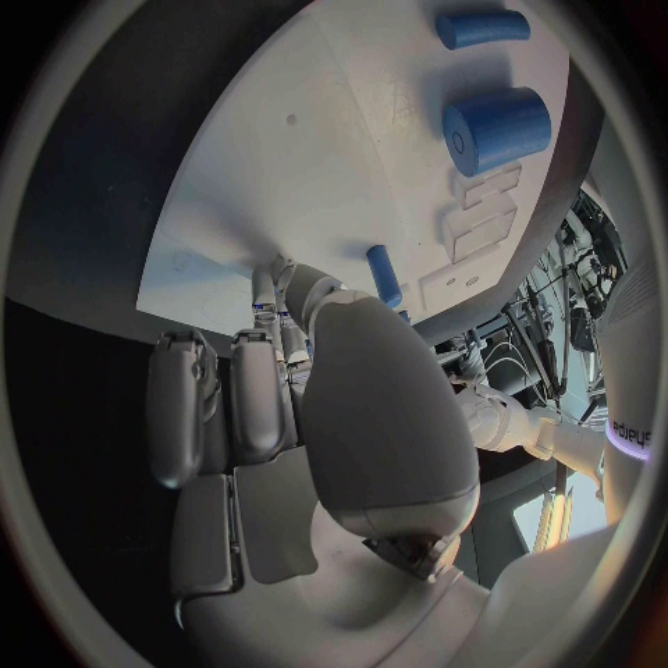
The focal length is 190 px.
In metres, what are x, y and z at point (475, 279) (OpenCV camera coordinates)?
(0.218, -0.064, 0.225)

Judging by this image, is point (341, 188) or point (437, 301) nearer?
point (341, 188)

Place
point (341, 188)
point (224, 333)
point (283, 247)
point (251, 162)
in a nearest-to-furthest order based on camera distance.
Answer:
point (251, 162) → point (341, 188) → point (283, 247) → point (224, 333)

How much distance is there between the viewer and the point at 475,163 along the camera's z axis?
0.206ft

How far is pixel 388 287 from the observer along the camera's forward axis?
12.6 centimetres

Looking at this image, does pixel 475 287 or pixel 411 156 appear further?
pixel 475 287

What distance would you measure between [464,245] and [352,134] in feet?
0.417

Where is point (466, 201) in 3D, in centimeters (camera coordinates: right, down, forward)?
(10.2, -7.8, 10.3)

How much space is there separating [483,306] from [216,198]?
0.560 metres

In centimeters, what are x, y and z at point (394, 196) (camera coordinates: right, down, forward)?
(4.6, -7.5, 11.3)

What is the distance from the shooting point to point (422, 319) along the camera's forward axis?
1.104 ft

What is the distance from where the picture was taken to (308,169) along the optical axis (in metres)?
0.088

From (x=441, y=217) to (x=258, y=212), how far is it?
0.145 meters

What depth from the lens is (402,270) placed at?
0.626 ft

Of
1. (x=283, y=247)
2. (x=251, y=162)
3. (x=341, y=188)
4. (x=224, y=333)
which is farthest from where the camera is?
(x=224, y=333)

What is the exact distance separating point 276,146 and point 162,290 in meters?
0.152

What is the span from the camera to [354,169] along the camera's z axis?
0.093 meters

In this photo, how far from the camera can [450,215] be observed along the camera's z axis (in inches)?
5.02

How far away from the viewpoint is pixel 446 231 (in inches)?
5.50

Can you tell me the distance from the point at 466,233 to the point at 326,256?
0.120m

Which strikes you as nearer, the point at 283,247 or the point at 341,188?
the point at 341,188

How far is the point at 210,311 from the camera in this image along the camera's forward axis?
0.180m
